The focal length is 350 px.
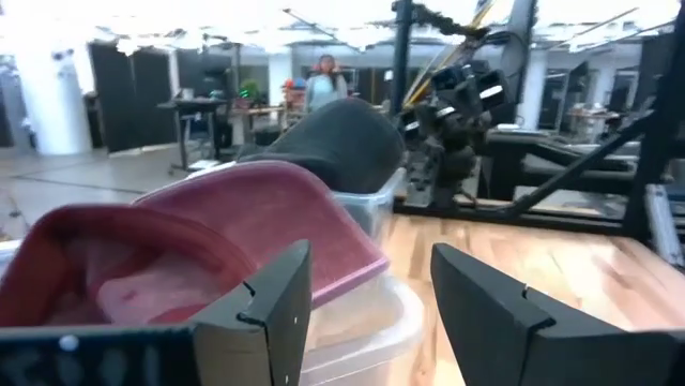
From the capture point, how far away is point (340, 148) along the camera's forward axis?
0.43 m

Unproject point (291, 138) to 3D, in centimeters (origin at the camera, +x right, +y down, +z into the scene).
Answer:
(-7.1, -7.6, 45.7)

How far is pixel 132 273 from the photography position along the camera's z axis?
225mm

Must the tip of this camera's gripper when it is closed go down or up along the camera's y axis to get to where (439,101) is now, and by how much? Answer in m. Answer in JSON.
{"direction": "up", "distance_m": 0.176}

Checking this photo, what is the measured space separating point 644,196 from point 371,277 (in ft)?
2.23

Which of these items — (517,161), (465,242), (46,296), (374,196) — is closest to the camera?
(46,296)

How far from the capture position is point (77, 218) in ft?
0.73

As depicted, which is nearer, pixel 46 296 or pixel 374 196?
pixel 46 296

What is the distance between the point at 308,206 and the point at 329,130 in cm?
22.6

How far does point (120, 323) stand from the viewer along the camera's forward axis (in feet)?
0.65

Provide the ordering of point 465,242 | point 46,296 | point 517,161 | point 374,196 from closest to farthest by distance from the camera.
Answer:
point 46,296
point 374,196
point 465,242
point 517,161

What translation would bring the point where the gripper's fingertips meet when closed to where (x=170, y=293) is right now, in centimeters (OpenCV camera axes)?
(-11.8, 4.1, 10.3)

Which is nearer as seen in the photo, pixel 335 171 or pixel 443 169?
pixel 335 171

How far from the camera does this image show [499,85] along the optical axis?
52.6cm

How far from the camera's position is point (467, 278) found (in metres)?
0.08

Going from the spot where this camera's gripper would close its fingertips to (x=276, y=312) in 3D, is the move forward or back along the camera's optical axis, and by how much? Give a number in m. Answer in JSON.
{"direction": "back", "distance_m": 0.045}

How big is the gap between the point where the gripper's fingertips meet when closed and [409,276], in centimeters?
39.2

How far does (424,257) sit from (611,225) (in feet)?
1.25

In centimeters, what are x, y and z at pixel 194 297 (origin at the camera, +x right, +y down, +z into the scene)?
(-9.3, 6.2, 21.2)

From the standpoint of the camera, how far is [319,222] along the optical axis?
23.2 centimetres

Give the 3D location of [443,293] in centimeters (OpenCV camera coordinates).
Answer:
(2.7, 2.7, 9.6)

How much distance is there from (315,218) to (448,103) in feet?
1.35

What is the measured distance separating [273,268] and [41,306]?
0.750 feet

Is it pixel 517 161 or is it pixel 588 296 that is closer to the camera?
pixel 588 296

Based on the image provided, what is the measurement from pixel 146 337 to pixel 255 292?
0.04 metres

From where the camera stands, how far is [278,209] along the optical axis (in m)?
0.24

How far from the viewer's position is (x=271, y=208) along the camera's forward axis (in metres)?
0.24
